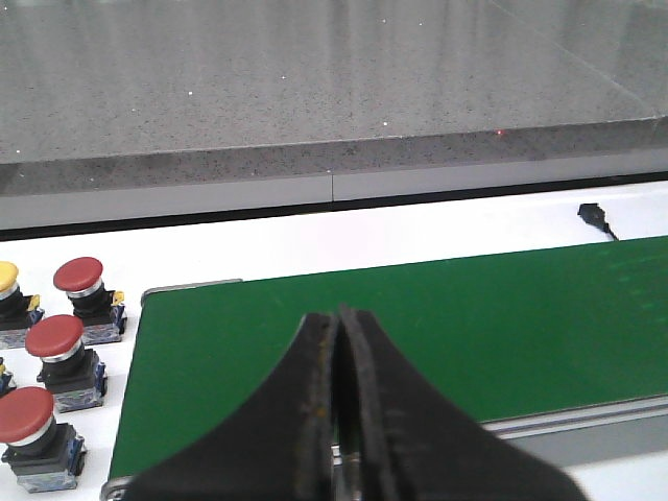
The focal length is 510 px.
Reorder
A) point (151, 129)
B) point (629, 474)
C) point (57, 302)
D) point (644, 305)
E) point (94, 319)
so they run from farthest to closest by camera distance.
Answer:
point (151, 129) > point (57, 302) > point (94, 319) > point (644, 305) > point (629, 474)

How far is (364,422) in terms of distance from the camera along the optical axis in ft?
0.24

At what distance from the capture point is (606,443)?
354 millimetres

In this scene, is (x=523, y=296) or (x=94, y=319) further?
(x=94, y=319)

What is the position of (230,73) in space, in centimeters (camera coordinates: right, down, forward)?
(-14.5, -21.2, 70.9)

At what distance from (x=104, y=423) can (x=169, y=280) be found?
0.16 meters

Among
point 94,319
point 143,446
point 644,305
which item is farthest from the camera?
point 94,319

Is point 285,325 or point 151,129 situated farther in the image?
point 151,129

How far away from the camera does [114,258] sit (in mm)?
545

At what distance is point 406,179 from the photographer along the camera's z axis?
0.61m

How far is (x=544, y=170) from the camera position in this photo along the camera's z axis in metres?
0.63

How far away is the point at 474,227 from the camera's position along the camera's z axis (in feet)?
1.92

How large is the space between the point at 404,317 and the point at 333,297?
58 millimetres

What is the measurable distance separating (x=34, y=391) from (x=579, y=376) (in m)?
0.35

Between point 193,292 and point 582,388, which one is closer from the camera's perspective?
point 582,388

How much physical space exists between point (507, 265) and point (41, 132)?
0.51m

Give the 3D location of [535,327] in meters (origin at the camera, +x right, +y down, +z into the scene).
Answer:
(0.147, 0.073, 0.376)

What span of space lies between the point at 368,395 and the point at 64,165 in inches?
21.15

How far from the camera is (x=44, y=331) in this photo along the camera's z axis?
14.55 inches

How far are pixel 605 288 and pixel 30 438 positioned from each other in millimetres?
416

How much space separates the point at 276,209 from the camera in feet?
2.00

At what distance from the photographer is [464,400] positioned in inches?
12.95

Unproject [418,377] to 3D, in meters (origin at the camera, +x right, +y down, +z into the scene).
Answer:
(0.014, 0.025, 0.086)
